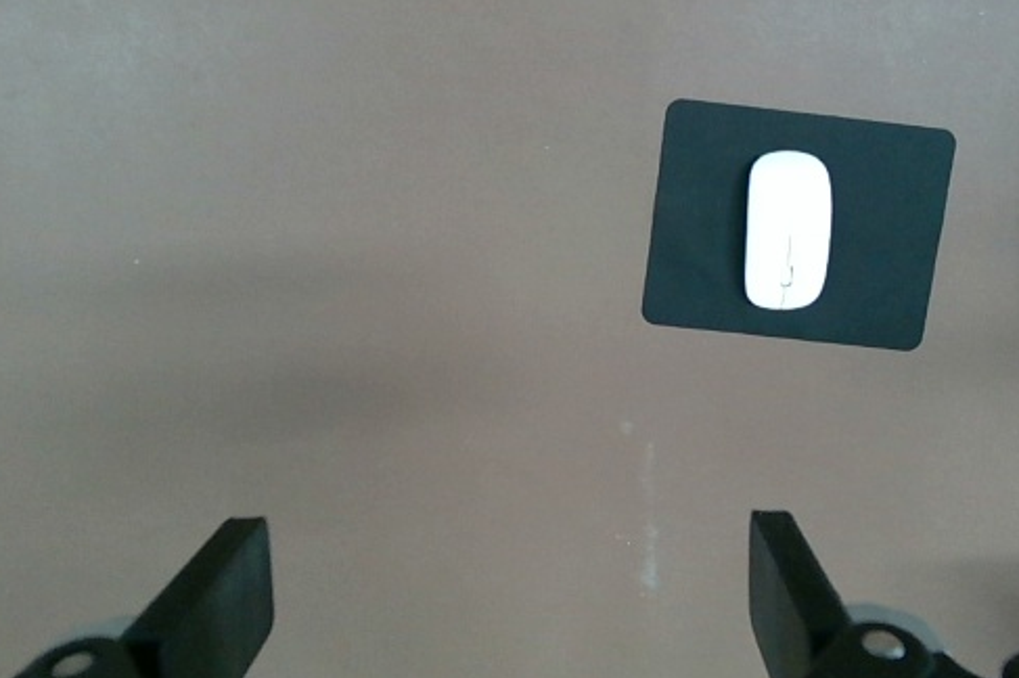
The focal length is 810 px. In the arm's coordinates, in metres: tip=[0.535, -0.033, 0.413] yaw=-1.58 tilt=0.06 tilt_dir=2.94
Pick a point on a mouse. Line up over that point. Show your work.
Mouse: pixel (789, 212)
Where the gripper would land: (558, 221)
Gap right in the picture ≈ 0.162 m
Gap up in the picture ≈ 0.005 m
Picture right, in the arm's axes = (cos(yaw), sin(yaw)) = (cos(-1.58), sin(-1.58)) = (-0.009, -1.000)
Picture up, in the arm's axes = (-sin(yaw), cos(yaw)) = (1.000, -0.009)
Move = gap right × picture right + gap up × picture up = 0.162 × (-0.009, -1.000) + 0.005 × (1.000, -0.009) = (0.004, -0.162) m
New position = tip + move = (0.535, -0.033) + (0.004, -0.162) = (0.539, -0.195) m
Distance to move = √(0.004² + (-0.162)²) = 0.162 m
Lined up before the move (within 0.02 m)? 0.162 ≥ 0.02, so no
